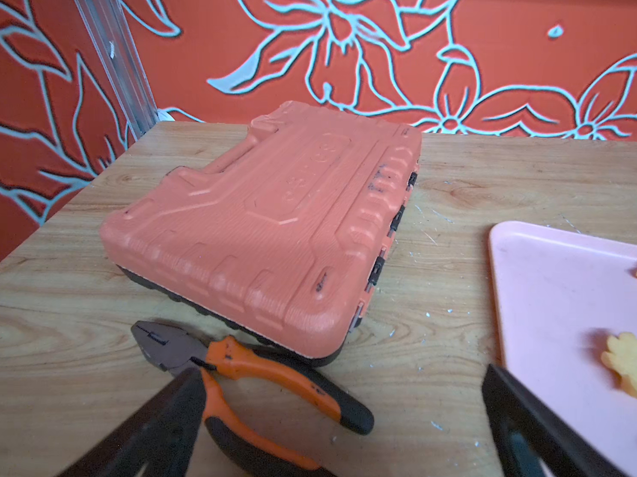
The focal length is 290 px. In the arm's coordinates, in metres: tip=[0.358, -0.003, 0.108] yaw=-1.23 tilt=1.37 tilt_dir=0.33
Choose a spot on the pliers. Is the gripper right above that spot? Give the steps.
Pliers: at (174, 350)
Going straight down, the gripper lands at: (336, 467)
Offset right in the picture ≈ -0.104 m
Offset up in the picture ≈ 0.052 m
Picture right, in the arm's axes = (cos(yaw), sin(yaw)) = (cos(-1.23), sin(-1.23)) = (0.334, -0.942)
Picture up, in the arm's axes = (-sin(yaw), cos(yaw)) = (0.942, 0.334)
Move = offset right × picture right + offset up × picture up = -0.104 × (0.334, -0.942) + 0.052 × (0.942, 0.334) = (0.014, 0.115) m
Target = tip + move = (0.358, -0.003) + (0.014, 0.115) = (0.372, 0.112) m
Length of the move = √(0.014² + 0.115²) = 0.116 m
Lined up (within 0.02 m)? 0.116 ≥ 0.02, so no
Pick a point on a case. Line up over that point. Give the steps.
Case: at (260, 236)
Going straight down, the gripper lands at: (336, 467)
Offset right in the picture ≈ -0.055 m
Offset up in the picture ≈ 0.109 m
Picture right, in the arm's axes = (cos(yaw), sin(yaw)) = (cos(-1.23), sin(-1.23)) = (0.334, -0.942)
Picture up, in the arm's axes = (-sin(yaw), cos(yaw)) = (0.942, 0.334)
Move = offset right × picture right + offset up × picture up = -0.055 × (0.334, -0.942) + 0.109 × (0.942, 0.334) = (0.084, 0.088) m
Target = tip + move = (0.358, -0.003) + (0.084, 0.088) = (0.442, 0.085) m
Length of the move = √(0.084² + 0.088²) = 0.122 m
Lined up before moving (within 0.02 m)? 0.122 ≥ 0.02, so no
